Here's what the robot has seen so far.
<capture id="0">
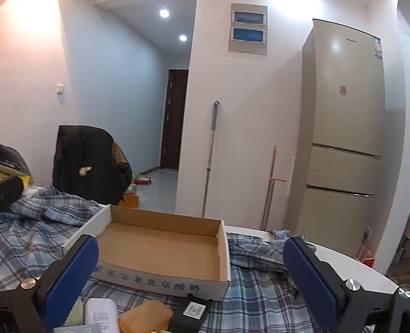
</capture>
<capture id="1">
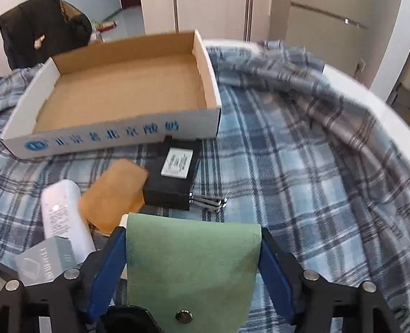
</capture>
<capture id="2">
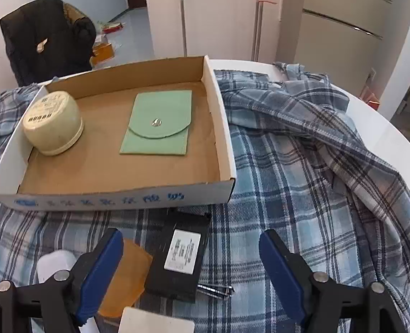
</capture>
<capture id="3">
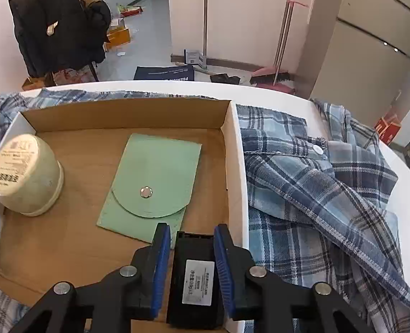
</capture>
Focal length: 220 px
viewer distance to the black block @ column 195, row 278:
0.4 feet
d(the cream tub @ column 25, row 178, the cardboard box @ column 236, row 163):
0.6 feet
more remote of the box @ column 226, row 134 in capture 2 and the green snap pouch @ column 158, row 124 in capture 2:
The green snap pouch
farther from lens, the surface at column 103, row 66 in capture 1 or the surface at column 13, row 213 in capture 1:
The surface at column 103, row 66 in capture 1
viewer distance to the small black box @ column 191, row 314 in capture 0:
0.7 feet
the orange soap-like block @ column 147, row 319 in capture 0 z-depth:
0.6 feet
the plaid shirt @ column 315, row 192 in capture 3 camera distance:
0.5 feet
